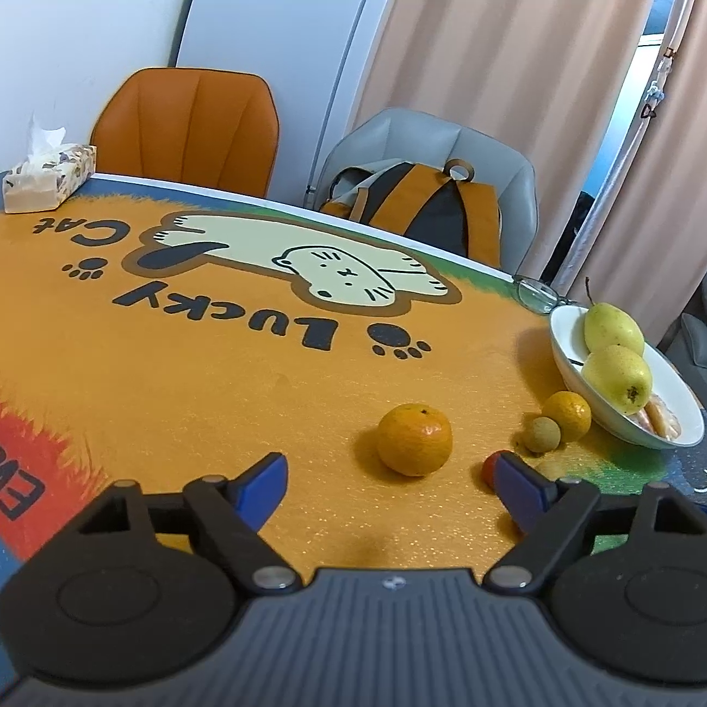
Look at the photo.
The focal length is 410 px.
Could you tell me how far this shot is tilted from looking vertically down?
approx. 53 deg

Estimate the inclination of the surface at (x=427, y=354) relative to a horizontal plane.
approx. 0 deg

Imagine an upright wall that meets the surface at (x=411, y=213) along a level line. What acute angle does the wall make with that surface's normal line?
approx. 36 deg

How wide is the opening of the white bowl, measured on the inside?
approx. 19.6 cm

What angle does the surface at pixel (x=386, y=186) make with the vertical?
approx. 60 deg

